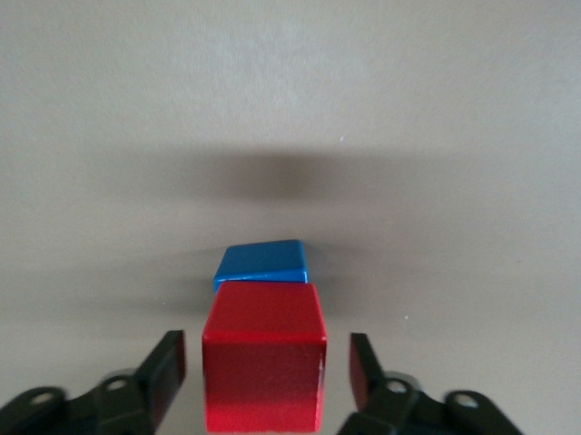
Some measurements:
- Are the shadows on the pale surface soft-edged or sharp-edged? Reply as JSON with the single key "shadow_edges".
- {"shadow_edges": "soft"}
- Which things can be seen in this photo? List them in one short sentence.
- There is a red block, a blue block, two black gripper jaws and a pale surface.
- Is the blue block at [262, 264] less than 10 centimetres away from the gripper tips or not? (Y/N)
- Y
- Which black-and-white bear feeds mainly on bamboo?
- The giant panda
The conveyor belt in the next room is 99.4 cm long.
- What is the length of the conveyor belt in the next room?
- 99.4 cm
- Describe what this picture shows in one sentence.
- A gripper's two dark jaws sit either side of a red block, with a blue block just beyond it on a plain pale surface.
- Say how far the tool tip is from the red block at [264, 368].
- About 2.6 centimetres
